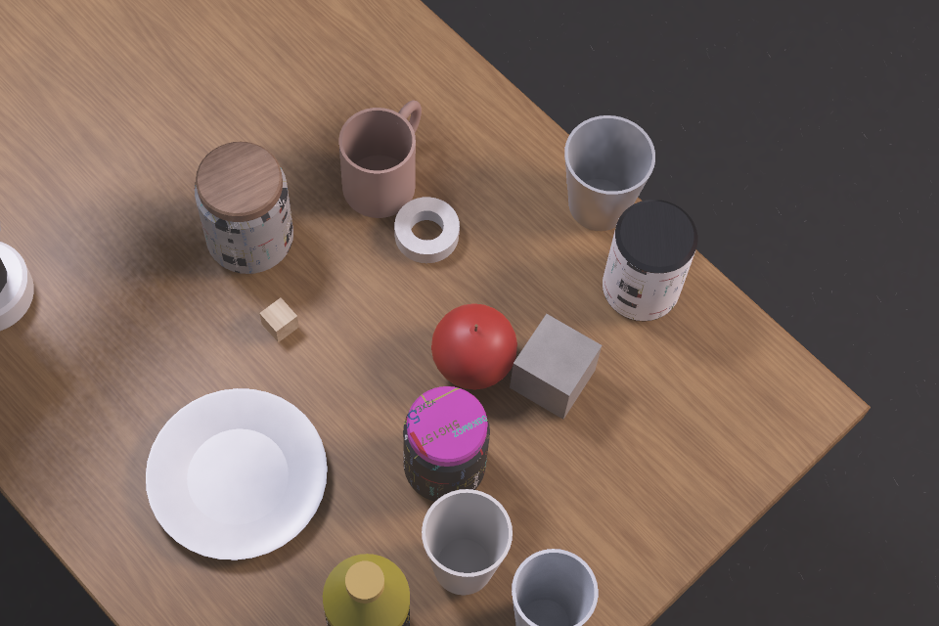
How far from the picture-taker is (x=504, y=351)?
1411 mm

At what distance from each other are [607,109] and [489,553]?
1078 mm

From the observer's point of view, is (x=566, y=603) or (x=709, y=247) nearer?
(x=566, y=603)

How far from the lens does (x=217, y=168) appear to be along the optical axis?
4.645 ft

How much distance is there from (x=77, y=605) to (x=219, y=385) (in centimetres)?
66.1

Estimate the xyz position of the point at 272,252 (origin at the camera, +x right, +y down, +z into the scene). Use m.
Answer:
(-0.183, -0.056, 1.475)

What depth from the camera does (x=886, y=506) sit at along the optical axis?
2.074m

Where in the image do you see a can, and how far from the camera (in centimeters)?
[648,259], 139.9 centimeters

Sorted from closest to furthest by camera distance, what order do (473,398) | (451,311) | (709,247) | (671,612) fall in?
(473,398) → (451,311) → (671,612) → (709,247)

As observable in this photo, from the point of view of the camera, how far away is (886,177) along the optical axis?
2284mm

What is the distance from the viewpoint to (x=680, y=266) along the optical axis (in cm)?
140.1

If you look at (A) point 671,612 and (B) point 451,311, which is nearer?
(B) point 451,311

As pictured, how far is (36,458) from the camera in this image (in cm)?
141.7

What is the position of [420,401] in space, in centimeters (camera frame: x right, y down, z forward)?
(-4.2, 7.5, 133.8)

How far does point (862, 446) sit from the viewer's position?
210.8 centimetres

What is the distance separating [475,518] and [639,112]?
109.5cm

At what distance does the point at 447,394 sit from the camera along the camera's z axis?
134.1 centimetres

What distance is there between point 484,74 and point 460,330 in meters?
0.324
